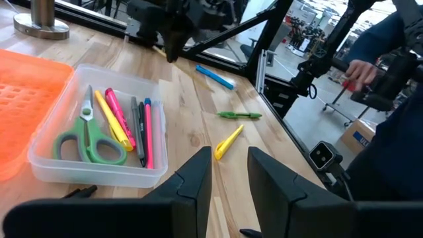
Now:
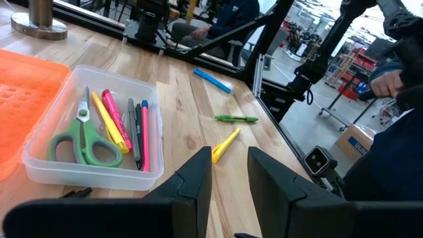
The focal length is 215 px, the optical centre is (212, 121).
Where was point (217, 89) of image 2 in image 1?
[219, 86]
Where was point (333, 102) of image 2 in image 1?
[337, 97]
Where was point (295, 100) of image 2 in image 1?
[298, 96]
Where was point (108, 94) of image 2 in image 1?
[111, 92]
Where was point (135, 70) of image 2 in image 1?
[137, 68]
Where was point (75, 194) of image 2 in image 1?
[80, 193]
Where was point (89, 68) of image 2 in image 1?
[92, 67]
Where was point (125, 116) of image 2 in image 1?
[129, 114]
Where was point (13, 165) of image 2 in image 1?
[19, 164]
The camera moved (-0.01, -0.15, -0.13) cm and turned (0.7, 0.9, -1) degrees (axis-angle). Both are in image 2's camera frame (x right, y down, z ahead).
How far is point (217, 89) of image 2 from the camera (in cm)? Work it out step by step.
In image 1: (219, 86)
Lens distortion: small
With the camera's turn undone = (219, 86) rotated by (-0.7, -0.9, 1) degrees = (216, 89)
Parallax in x = 216 - 217 = -1 px, too small to triangulate
Depth by eye ≈ 60.7 cm
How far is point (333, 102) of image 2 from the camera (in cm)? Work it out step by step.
In image 1: (337, 97)
Lens distortion: small
With the camera's turn undone = (337, 97) rotated by (-0.7, -0.9, 1) degrees = (333, 102)
Parallax in x = 333 - 333 = 0 px, too small to triangulate
Depth by eye ≈ 387.8 cm
